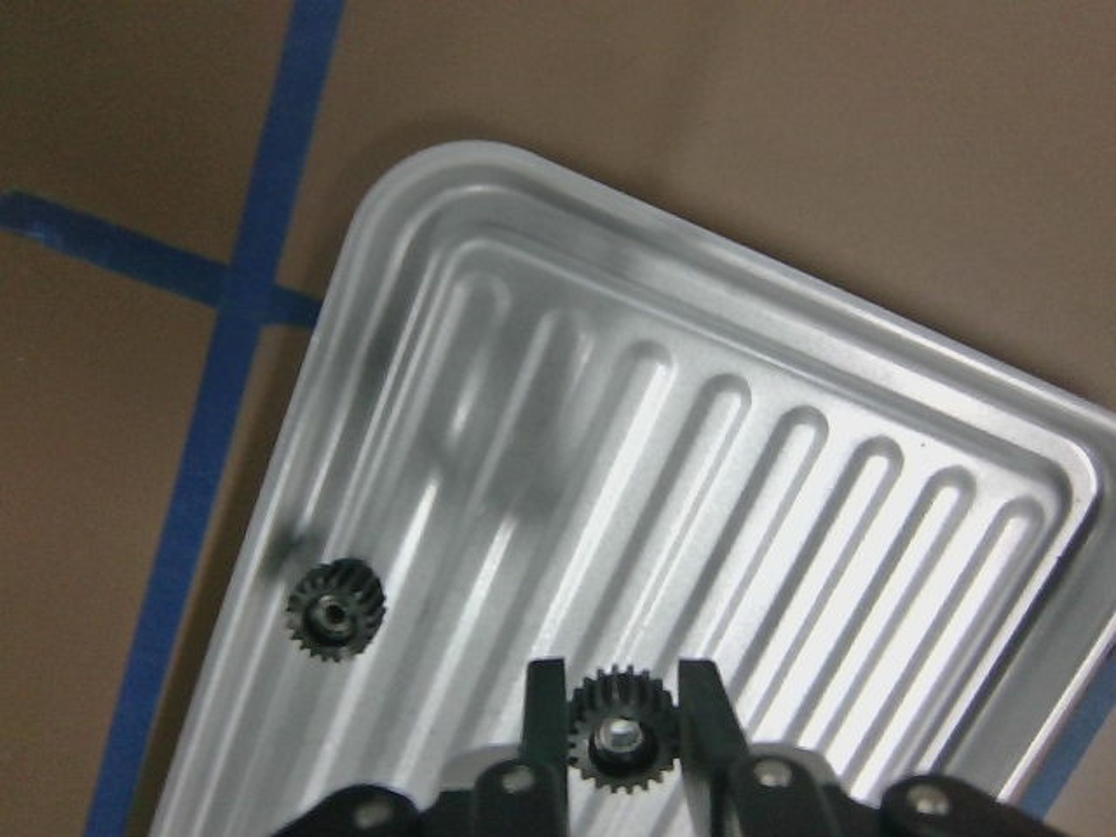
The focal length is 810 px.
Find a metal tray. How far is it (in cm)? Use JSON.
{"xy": [602, 436], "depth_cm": 19.1}
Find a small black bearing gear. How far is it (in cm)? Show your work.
Pixel: (335, 609)
Edge pixels: (305, 647), (370, 568)
Size in the image = √((370 − 305)² + (647 − 568)²) = 102 px
Actual size ≈ 2.3 cm
Distance from the camera = focal length × actual size / size in the image = 810 × 2.3 / 102 = 18.3 cm
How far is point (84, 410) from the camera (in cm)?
18.9
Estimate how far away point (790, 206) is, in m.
0.18
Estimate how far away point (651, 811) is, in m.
0.22
